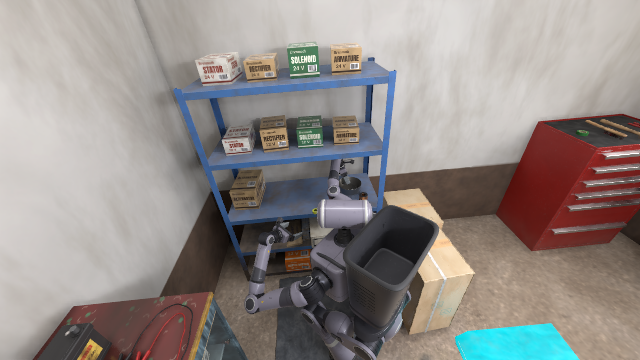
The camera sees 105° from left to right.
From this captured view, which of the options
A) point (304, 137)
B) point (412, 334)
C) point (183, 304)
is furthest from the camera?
point (412, 334)

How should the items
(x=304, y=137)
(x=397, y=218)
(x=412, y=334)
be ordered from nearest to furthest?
(x=397, y=218) < (x=304, y=137) < (x=412, y=334)

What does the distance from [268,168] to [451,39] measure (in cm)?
152.0

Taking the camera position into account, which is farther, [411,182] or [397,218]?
[411,182]

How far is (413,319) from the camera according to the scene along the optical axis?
58.73 inches

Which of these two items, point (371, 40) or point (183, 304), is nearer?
point (183, 304)

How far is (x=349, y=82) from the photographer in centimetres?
119.0

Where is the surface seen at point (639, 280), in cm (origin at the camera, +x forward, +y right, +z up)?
(180.9, 234.9, -73.9)

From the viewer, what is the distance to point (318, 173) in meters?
2.021

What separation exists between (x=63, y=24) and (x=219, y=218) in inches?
61.80

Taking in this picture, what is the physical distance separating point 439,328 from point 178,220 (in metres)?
1.824

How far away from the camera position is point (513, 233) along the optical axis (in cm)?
224.0

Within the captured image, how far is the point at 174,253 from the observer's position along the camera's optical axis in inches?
57.39

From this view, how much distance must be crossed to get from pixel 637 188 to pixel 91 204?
3.225 metres

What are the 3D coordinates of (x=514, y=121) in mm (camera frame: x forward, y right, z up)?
(1889, 1494, 449)

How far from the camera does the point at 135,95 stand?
1.252m

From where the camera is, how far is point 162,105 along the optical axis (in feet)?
4.853

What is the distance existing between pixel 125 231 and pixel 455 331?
197.9 centimetres

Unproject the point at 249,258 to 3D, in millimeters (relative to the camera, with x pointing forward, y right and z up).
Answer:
(2196, -629, -700)

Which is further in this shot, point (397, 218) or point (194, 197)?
point (194, 197)

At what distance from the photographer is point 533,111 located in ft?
6.084

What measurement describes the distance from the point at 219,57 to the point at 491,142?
2.048m

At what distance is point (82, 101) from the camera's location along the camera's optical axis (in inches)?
37.47
